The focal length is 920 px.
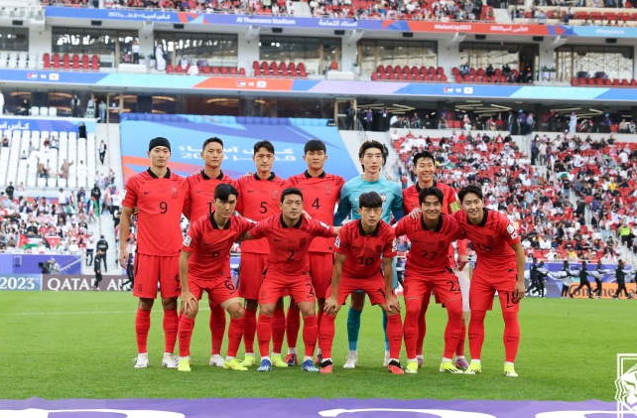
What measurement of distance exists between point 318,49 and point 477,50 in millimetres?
10061

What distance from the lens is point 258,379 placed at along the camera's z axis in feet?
29.4

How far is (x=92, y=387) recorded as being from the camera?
27.2ft

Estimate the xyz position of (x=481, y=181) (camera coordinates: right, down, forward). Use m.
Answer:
(7.99, -1.36, 45.03)

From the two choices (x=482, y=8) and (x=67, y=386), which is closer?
(x=67, y=386)

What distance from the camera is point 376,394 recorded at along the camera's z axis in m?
8.02

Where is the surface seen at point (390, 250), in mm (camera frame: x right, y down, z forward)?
(779, 452, 9946)

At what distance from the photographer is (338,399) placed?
25.1 ft

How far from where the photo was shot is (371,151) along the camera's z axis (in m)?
10.4

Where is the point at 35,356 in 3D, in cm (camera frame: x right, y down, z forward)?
(-344, 180, 1112)

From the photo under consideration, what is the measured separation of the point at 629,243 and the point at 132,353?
1303 inches

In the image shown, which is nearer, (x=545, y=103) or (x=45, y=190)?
(x=45, y=190)

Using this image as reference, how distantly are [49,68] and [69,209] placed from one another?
581 inches

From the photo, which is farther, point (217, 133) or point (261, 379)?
point (217, 133)

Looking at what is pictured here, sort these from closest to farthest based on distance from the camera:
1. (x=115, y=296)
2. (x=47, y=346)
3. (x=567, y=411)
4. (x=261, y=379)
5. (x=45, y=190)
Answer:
(x=567, y=411) < (x=261, y=379) < (x=47, y=346) < (x=115, y=296) < (x=45, y=190)

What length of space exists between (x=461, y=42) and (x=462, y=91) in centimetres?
485

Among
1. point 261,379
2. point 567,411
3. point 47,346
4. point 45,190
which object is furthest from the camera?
point 45,190

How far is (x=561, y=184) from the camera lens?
45.5 metres

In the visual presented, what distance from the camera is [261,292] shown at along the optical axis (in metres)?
9.93

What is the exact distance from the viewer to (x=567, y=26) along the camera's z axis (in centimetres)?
5476

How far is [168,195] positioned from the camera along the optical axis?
10.4m

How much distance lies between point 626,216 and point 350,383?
120 feet

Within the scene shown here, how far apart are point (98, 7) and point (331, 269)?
44.2 metres
